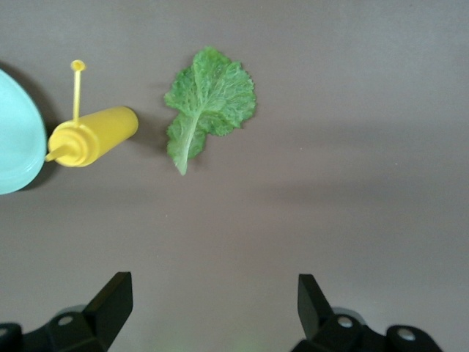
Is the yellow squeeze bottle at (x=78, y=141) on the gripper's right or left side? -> The yellow squeeze bottle at (x=78, y=141)? left.
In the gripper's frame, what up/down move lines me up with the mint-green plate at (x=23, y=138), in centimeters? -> In the gripper frame, the vertical correction needed to align with the mint-green plate at (x=23, y=138) is 8.7 cm up.
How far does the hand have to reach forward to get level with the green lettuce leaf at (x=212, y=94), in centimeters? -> Approx. 24.4 cm.
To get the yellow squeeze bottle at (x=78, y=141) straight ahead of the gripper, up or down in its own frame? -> Move up.
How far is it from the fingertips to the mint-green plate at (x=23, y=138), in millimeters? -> Something like 414 mm.
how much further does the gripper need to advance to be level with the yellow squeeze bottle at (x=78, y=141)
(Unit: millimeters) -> 124 mm or so.
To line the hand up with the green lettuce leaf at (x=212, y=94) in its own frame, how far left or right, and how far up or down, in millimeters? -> Move 19 mm to the left and 146 mm up.
